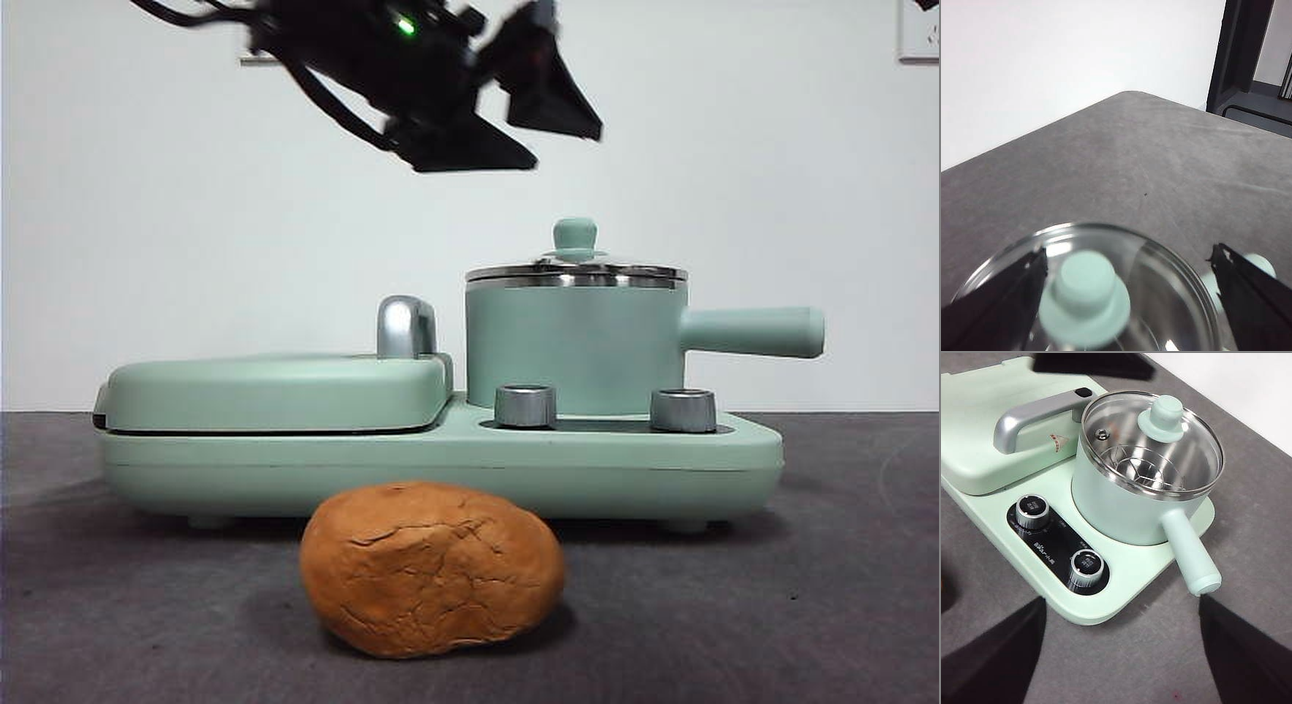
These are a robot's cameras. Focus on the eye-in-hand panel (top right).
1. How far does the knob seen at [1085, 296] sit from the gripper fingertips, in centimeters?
5.8 centimetres
